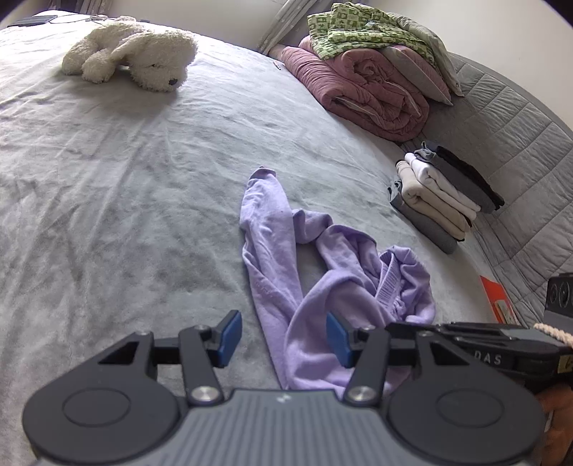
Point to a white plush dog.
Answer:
(136, 54)

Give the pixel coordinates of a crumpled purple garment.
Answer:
(272, 244)

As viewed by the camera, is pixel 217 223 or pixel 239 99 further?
pixel 239 99

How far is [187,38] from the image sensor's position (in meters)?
0.336

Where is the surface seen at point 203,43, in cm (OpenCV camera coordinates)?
(-33.1, -86.1, 82.1)

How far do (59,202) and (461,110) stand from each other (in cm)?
134.5

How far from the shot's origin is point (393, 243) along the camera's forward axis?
1.379 ft

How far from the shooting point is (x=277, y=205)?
0.921 ft

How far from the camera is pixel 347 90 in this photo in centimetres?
81.7

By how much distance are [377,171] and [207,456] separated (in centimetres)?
67.1

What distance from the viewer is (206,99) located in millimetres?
433

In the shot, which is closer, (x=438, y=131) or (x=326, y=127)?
(x=326, y=127)

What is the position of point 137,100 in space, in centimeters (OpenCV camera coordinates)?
(-22.8, -23.6, 32.4)

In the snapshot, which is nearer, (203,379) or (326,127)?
(203,379)

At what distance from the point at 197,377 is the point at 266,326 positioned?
14.1cm

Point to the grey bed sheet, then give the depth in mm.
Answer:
[107, 201], 198 mm

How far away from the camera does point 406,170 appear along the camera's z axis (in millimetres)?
553

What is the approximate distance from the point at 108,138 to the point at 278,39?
2.200 meters

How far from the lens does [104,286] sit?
156 millimetres

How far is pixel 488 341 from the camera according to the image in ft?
0.420
